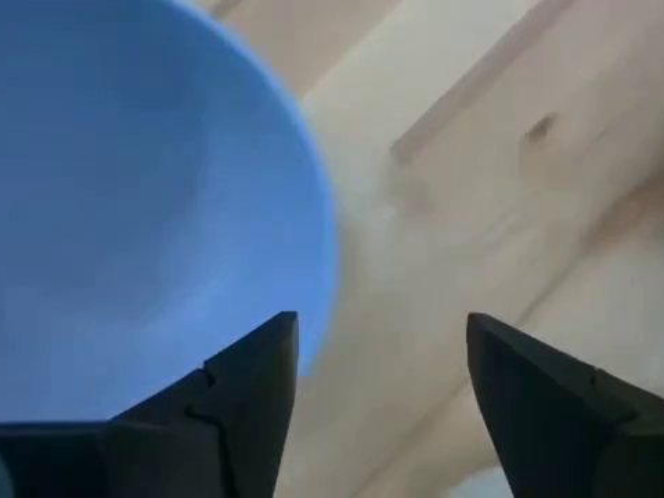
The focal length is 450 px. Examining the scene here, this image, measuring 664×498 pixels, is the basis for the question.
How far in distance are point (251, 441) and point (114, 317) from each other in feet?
0.508

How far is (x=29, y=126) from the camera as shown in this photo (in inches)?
7.11

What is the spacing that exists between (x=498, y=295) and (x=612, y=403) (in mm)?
181

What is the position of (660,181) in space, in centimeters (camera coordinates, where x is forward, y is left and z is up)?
(24.5, -18.4, 3.8)

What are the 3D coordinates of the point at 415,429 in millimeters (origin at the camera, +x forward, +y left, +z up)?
(238, -45, -97)

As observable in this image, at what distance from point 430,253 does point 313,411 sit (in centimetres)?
9.9

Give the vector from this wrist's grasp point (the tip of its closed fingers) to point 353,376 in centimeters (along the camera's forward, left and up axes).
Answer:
(11.7, 0.2, -4.5)

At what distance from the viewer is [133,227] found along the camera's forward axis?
196 millimetres

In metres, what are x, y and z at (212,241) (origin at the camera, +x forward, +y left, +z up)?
(0.198, 0.052, 0.003)

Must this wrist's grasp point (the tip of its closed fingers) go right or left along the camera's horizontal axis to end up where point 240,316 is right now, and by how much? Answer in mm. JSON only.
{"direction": "left", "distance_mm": 51}

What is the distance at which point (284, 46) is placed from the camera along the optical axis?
0.196 metres

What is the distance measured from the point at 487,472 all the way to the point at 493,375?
0.201m

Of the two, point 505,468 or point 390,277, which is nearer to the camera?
point 505,468

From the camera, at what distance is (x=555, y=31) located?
219 millimetres

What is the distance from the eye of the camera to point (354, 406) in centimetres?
22.9

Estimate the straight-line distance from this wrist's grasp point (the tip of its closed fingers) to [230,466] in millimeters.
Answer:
56

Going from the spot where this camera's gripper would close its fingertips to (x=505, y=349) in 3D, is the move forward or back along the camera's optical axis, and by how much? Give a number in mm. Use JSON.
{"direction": "back", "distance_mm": 26}

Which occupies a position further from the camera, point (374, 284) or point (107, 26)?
point (374, 284)

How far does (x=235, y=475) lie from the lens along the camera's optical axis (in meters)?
0.064

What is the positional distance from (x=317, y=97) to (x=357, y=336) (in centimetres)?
11.6

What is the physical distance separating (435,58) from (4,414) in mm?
245

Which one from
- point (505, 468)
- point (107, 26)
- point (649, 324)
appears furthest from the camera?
point (649, 324)

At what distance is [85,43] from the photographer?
17.5 cm

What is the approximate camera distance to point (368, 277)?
220 millimetres

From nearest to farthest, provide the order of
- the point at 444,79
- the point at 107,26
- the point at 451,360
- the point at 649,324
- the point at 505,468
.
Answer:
the point at 505,468
the point at 107,26
the point at 444,79
the point at 451,360
the point at 649,324

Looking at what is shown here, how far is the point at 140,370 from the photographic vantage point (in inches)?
7.90

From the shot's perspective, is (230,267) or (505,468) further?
(230,267)
